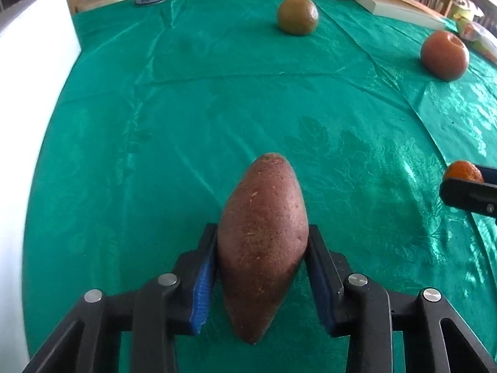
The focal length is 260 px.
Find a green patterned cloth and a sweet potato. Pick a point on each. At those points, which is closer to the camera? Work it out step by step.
Green patterned cloth: at (222, 99), depth ≈ 19.0 cm
Sweet potato: at (262, 256), depth ≈ 8.8 cm
Depths: 8.8 < 19.0
Closer to the camera: sweet potato
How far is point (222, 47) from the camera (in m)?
0.237
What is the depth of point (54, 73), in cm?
17.5
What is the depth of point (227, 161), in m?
0.157
